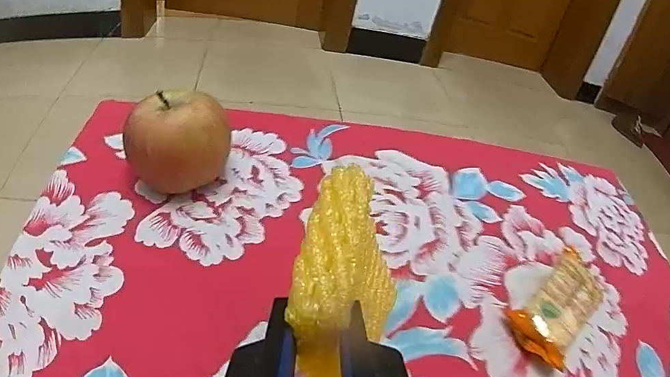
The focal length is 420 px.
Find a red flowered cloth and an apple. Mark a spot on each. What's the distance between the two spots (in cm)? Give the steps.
Red flowered cloth: at (125, 295), depth: about 20.7 cm
Apple: at (178, 133), depth: about 23.2 cm
Difference in the image plane: about 9.4 cm
Depth difference = 23.2 - 20.7 = 2.5 cm
Straight-line distance = sqrt(difference in the image plane^2 + depth difference^2) = sqrt(9.4^2 + 2.5^2) = 9.7 cm
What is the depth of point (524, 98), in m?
1.826
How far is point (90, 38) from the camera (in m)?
1.534
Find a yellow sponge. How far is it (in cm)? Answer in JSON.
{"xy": [340, 268], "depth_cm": 10.5}
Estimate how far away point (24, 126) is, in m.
1.090
